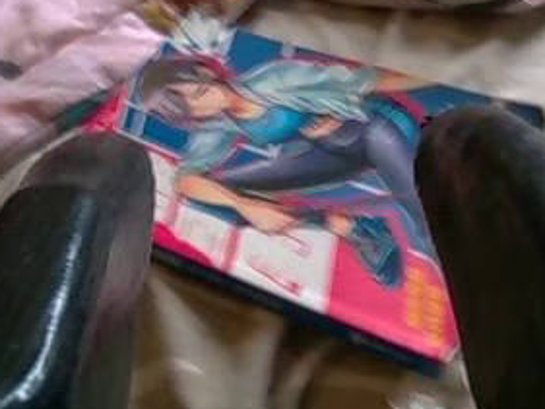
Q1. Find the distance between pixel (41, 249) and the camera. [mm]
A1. The depth is 66 mm.

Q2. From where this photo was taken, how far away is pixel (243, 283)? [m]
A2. Roughly 0.335 m from the viewpoint.

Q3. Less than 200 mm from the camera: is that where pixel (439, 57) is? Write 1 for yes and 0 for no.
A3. 0

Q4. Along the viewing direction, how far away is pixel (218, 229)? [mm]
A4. Roughly 355 mm.

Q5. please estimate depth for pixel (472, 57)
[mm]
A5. Maybe 441 mm.

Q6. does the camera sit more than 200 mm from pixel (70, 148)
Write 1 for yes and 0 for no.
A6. 0

